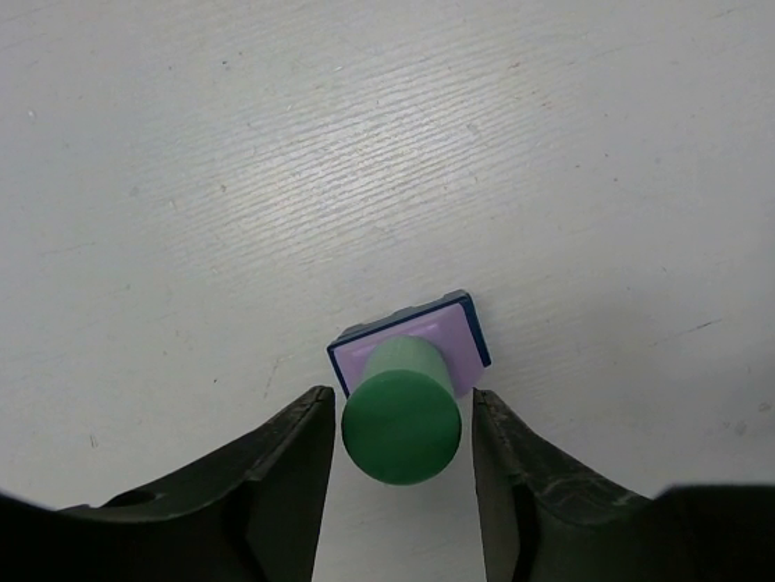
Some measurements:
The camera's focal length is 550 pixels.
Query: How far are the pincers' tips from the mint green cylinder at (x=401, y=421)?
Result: Approximately 0.012m.
